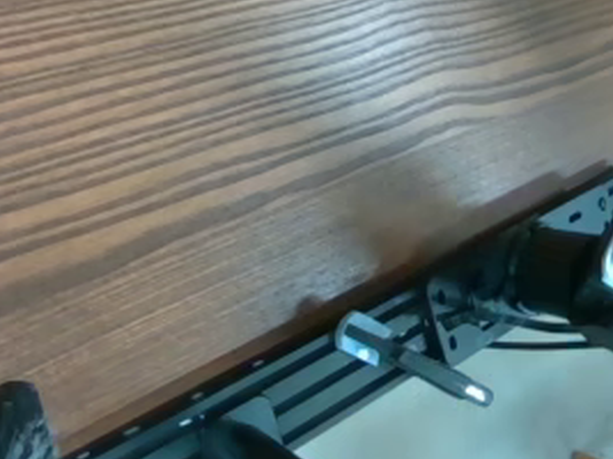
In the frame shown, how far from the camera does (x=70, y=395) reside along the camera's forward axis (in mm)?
418

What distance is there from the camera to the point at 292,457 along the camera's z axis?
0.400 metres

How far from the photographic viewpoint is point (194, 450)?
0.439 m

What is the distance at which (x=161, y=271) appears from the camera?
43.6cm

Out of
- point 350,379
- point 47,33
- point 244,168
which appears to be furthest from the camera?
point 350,379

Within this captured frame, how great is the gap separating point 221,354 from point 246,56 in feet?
0.587

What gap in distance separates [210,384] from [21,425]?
0.368 meters

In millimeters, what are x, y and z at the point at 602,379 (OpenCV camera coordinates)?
(785, 398, 1936)

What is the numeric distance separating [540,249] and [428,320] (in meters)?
0.094

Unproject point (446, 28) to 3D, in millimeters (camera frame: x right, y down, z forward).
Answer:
(101, -144, 519)

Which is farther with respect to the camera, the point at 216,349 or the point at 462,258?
the point at 462,258

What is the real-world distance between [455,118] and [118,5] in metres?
0.248

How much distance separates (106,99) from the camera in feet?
1.341

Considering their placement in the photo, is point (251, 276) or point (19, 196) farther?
point (251, 276)

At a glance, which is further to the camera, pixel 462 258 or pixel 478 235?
pixel 478 235

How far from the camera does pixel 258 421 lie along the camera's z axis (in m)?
0.448

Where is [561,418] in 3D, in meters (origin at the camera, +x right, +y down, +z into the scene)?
(0.644, 0.476, 1.860)

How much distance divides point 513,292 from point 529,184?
9.9 cm

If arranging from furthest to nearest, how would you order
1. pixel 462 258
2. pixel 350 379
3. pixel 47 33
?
pixel 462 258 > pixel 350 379 > pixel 47 33

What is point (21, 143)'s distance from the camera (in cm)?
39.0

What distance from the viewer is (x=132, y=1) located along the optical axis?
1.339 ft

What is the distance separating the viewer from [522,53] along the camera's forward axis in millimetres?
558

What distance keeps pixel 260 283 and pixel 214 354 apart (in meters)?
0.050
